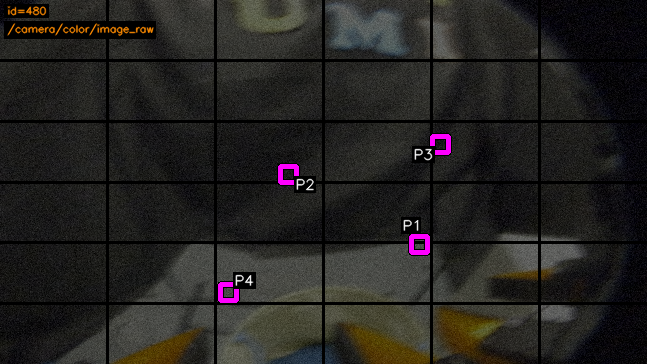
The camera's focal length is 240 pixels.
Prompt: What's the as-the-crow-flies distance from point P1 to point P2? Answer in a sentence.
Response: It comes to 87.7 cm.

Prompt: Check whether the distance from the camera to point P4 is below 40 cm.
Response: No.

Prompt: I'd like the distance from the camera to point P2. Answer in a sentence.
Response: The camera is 102.6 cm from point P2.

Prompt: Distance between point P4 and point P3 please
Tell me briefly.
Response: Around 130.3 cm, point to point.

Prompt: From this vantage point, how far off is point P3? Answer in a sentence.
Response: That's 105.3 cm.

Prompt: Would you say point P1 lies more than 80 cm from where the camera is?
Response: Yes.

